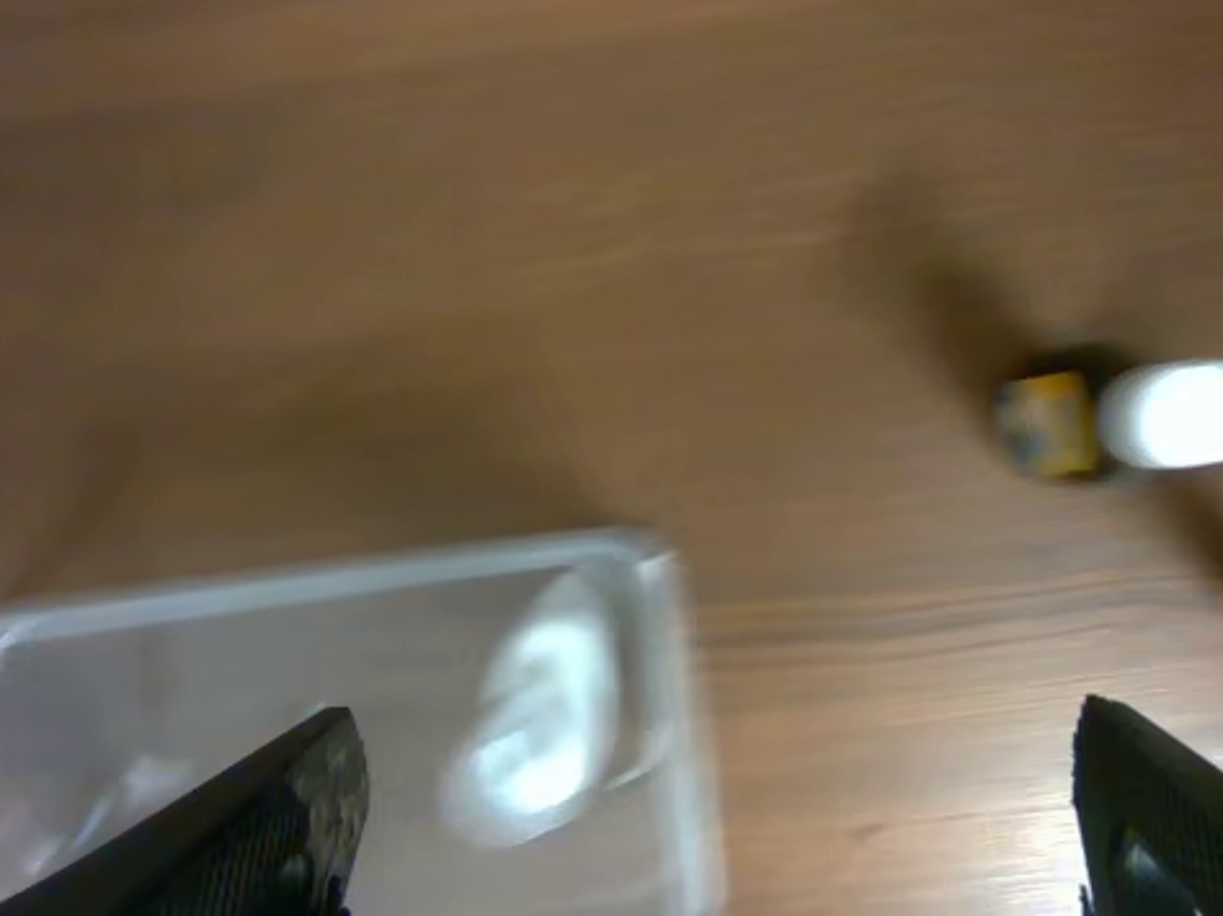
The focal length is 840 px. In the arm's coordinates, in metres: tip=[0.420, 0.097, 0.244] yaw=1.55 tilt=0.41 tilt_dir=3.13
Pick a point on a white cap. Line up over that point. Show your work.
White cap: at (1188, 411)
Going straight down, the gripper lands at: (694, 522)
Error right in the image ≈ 0.139 m
Error up in the image ≈ 0.044 m
Image right, in the arm's axes = (cos(yaw), sin(yaw)) = (cos(1.55), sin(1.55)) = (0.021, 1.000)
Image up, in the arm's axes = (-sin(yaw), cos(yaw)) = (-1.000, 0.021)
Move = error right * image right + error up * image up = 0.139 * (0.021, 1.000) + 0.044 * (-1.000, 0.021) = (-0.041, 0.140) m
Goal = tip + move = (0.420, 0.097) + (-0.041, 0.140) = (0.379, 0.237) m
Distance to move = sqrt((-0.041)^2 + 0.140^2) = 0.146 m
Lined up to begin with (within 0.02 m)? 0.146 >= 0.02, so no
